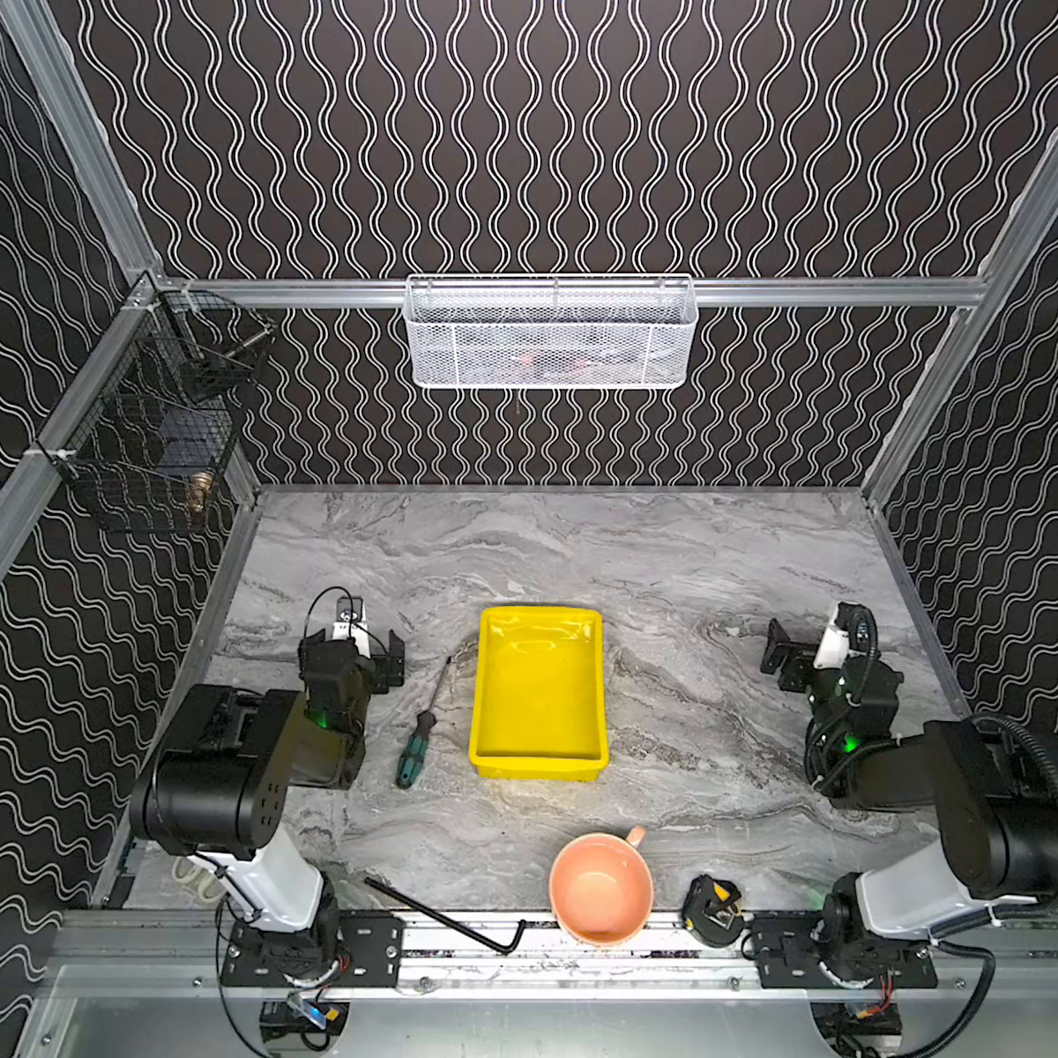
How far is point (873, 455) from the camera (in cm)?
120.5
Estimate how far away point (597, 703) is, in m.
0.885
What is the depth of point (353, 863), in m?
0.827
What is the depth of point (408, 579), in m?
1.105
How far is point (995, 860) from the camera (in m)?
0.452
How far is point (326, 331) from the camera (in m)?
1.031
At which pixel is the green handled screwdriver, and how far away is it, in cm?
(413, 756), 88.4 cm
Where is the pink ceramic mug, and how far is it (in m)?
(602, 882), 0.800 m
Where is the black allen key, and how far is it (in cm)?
(505, 949), 76.2 cm
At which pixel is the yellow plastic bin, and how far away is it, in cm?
(540, 674), 99.0 cm
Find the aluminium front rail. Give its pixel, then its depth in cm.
(1033, 958), 76.8 cm
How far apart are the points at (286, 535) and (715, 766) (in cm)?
80.0
